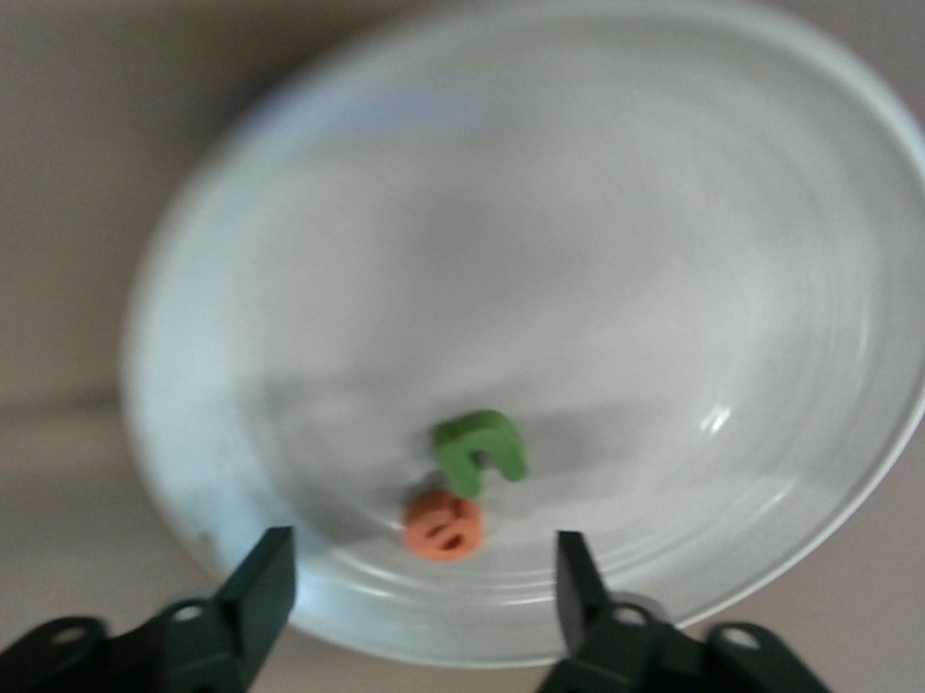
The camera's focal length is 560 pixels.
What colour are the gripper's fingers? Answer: Black
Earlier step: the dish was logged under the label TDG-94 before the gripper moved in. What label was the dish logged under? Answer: TDG-94
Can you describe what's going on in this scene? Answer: A robot gripper's two black fingers reach in from the bottom edge over a shallow, pale round dish. Inside the dish are a green arch-shaped piece and a round orange piece with holes in it, sitting close together. The dish rests on a plain brownish-beige surface.
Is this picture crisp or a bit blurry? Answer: A bit blurry
What's the straight-line gap from fingertip to the pale beige plate at x=694, y=217? Answer: I estimate 11.7 cm.
